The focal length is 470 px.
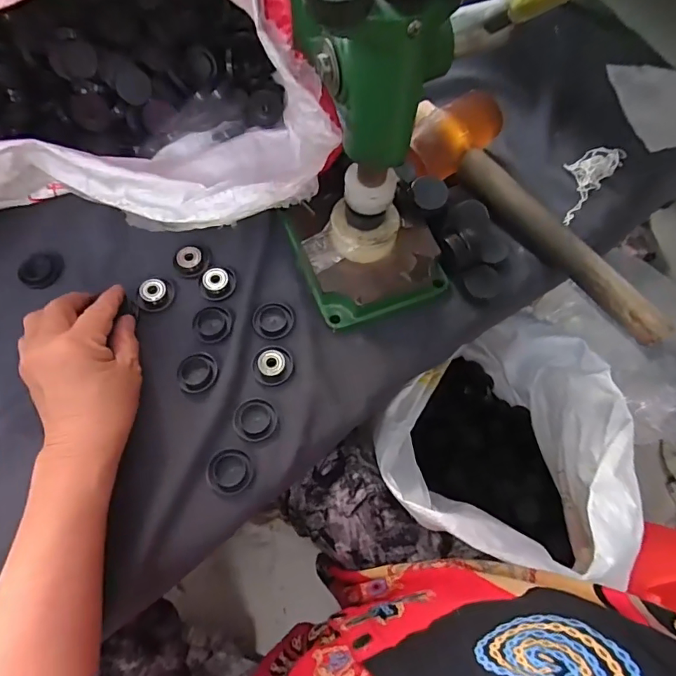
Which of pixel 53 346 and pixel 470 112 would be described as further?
pixel 470 112

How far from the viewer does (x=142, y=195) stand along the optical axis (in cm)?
40.6

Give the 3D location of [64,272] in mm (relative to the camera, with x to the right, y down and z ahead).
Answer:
(-244, -58, 420)

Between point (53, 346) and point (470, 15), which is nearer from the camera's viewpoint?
point (470, 15)

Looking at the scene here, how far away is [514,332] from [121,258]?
458mm

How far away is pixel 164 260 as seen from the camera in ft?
1.401

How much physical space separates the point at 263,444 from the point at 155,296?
6.37 inches

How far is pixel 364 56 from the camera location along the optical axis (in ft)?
0.832

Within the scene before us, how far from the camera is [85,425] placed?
314mm

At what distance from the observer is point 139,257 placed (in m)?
0.428

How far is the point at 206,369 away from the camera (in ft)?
1.258

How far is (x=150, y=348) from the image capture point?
0.398 metres

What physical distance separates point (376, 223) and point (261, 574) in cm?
62.9

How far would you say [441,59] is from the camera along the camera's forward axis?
0.277 metres

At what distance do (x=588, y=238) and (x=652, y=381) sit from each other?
0.465 meters

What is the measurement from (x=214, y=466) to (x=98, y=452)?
8.1cm

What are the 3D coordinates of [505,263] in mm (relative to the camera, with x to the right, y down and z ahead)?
(156, -69, 439)

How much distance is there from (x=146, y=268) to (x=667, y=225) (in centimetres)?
106.3

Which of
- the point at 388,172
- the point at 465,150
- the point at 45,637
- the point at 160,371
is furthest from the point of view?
the point at 465,150

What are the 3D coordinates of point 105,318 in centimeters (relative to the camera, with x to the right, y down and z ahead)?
(-17.2, -1.5, 34.9)

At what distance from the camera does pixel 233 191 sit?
400mm

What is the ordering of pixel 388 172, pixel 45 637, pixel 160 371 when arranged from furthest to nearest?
pixel 160 371, pixel 388 172, pixel 45 637
